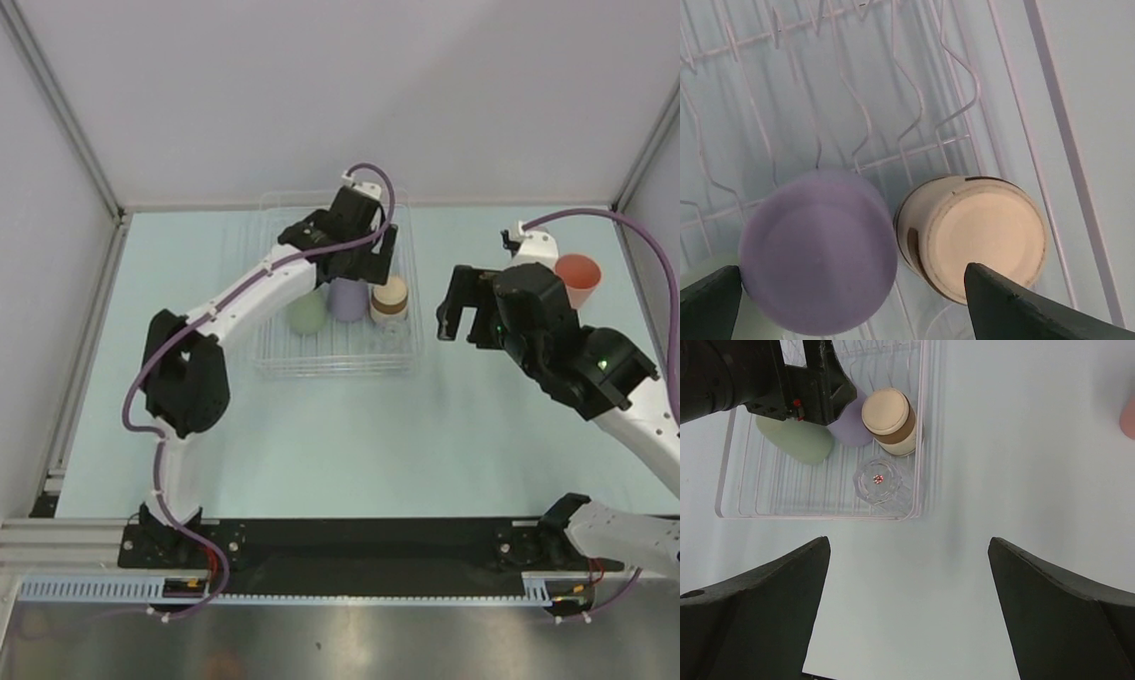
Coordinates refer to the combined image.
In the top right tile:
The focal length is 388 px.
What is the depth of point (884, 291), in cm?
15.0
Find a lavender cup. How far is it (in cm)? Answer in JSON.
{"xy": [819, 252], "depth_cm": 14.7}
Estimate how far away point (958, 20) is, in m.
0.283
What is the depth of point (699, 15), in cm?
28.6
